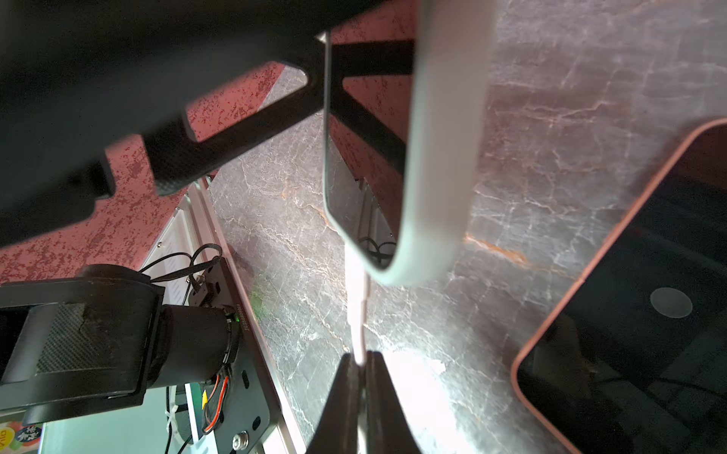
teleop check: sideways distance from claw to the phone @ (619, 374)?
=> 0.109 meters to the right or so.
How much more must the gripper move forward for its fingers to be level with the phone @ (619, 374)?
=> Looks like 0.008 meters.
